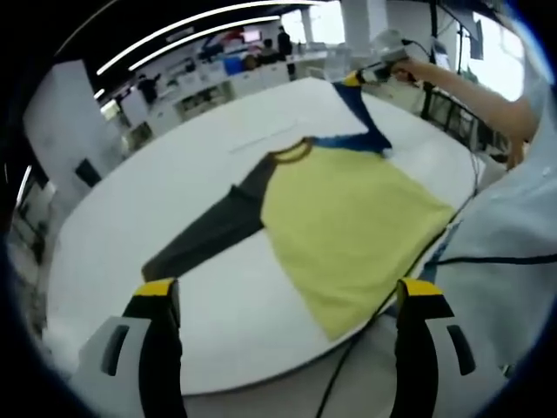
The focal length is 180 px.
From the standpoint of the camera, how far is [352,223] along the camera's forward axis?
333mm

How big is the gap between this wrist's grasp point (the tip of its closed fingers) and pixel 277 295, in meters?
0.18

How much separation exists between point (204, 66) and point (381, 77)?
92.84 inches

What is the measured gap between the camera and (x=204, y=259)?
332 millimetres

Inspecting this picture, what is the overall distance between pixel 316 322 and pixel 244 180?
35.9cm

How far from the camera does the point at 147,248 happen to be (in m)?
0.37

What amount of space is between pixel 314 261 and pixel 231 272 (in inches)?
5.86

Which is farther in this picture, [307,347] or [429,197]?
[429,197]

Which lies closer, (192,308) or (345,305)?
(345,305)

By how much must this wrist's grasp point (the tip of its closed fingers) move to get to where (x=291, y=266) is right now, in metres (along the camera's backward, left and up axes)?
(-0.175, -0.011, -0.055)

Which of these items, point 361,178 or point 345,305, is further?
point 361,178

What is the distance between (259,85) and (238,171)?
2174 mm

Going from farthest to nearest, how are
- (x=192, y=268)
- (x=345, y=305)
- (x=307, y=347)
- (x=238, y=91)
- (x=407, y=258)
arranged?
(x=238, y=91) → (x=192, y=268) → (x=407, y=258) → (x=345, y=305) → (x=307, y=347)

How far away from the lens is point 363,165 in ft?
1.41

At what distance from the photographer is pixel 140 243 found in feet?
1.25

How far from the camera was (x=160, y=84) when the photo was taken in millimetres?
3726

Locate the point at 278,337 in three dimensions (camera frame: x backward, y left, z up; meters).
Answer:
(-0.226, 0.011, -0.201)

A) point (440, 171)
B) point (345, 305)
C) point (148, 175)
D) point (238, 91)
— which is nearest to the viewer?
point (345, 305)

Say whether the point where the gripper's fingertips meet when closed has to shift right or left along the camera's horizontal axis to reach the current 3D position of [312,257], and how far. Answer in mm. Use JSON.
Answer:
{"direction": "right", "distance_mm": 46}

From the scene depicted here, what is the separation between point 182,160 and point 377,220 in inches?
26.04

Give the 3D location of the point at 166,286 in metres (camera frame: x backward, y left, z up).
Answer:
(-0.081, 0.068, -0.047)

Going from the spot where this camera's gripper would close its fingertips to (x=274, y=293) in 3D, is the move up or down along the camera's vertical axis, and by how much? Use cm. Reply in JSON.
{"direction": "down", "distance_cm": 9.5}

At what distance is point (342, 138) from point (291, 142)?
0.15 meters

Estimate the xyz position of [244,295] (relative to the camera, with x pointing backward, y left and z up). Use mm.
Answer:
(-278, 69, -154)

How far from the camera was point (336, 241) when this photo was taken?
1.034 ft

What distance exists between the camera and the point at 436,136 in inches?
19.03

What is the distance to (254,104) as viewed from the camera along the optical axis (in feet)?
2.77
